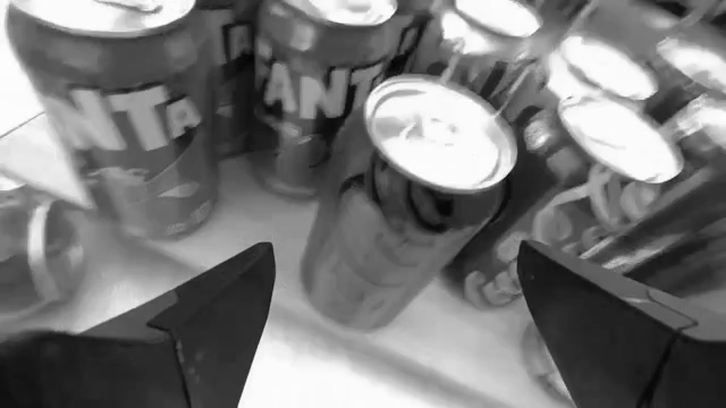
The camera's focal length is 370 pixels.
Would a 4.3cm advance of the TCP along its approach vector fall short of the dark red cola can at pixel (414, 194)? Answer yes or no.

No

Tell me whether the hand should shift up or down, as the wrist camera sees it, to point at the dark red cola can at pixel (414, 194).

up

